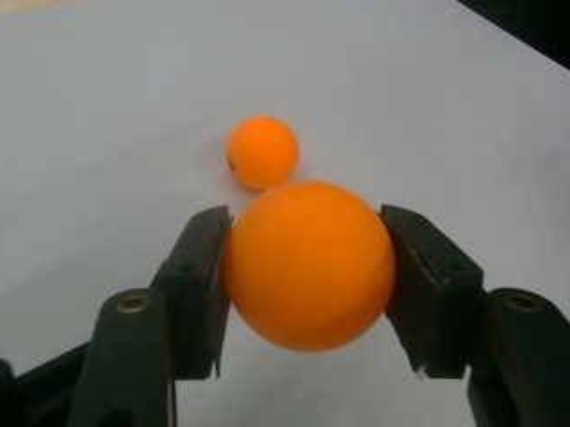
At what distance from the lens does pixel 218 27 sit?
0.31 metres

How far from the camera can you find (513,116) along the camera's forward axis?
0.34m

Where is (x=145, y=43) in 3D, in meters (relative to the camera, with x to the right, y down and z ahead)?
(-0.102, -0.124, 0.275)

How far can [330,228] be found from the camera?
0.07m

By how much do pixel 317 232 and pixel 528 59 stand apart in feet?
1.45

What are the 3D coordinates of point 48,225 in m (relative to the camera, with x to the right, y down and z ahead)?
(-0.114, 0.006, 0.181)

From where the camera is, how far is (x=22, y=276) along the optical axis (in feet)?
0.54

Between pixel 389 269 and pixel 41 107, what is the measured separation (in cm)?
22.9

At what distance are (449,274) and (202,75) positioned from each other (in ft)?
0.81

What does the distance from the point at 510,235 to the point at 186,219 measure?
0.20 m

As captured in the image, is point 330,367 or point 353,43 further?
point 353,43

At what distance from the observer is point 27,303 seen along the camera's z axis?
0.16 m

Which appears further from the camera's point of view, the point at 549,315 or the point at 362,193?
the point at 362,193

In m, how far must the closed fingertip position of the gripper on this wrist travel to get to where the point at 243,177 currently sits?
0.10

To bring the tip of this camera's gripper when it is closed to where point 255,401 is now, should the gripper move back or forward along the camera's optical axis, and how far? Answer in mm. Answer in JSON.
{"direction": "forward", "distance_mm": 48}

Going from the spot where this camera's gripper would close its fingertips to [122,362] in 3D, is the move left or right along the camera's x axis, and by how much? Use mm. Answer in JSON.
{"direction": "left", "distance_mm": 27}

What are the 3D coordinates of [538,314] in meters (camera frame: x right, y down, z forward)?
(0.041, 0.016, 0.063)

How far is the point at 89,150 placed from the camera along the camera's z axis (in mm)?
212

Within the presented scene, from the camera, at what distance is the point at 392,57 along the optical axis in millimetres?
344

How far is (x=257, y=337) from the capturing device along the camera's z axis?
0.18 m

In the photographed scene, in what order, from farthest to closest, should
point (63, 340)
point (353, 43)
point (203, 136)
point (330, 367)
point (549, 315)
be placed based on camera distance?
point (353, 43) > point (203, 136) > point (330, 367) > point (63, 340) > point (549, 315)

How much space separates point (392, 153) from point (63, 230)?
0.21 metres

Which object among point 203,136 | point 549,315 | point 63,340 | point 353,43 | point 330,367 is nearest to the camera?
point 549,315

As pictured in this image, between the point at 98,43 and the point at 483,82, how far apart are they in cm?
32.4

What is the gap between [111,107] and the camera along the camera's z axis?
0.23 meters

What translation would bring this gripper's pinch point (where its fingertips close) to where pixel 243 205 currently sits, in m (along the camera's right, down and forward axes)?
(-0.028, -0.012, 0.103)

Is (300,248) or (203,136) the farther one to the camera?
(203,136)
